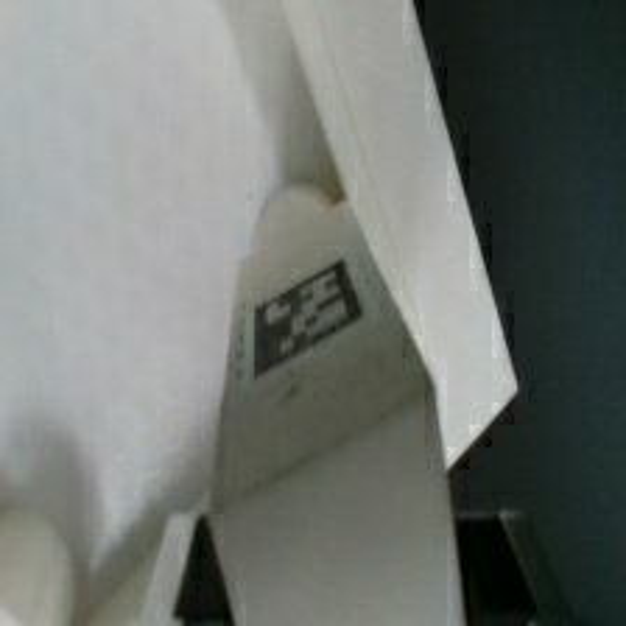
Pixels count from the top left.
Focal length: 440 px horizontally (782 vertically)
### depth of the surface at <32, 479>
[centimetres] Digits only.
14.5

### which is nearer, the surface at <577, 252> or the surface at <401, 300>
surface at <401, 300>

### The surface at <546, 278> closer than the surface at <233, 85>?
No

### What's the camera's distance to the surface at <605, 370>? [centimetres] Digits only.
16.6

### Quick one: depth of the surface at <456, 96>? [centimetres] Digits only.
14.3

### Any idea how far the surface at <577, 252> is from the surface at <233, 85>? [centimetres] Digits only.
12.3

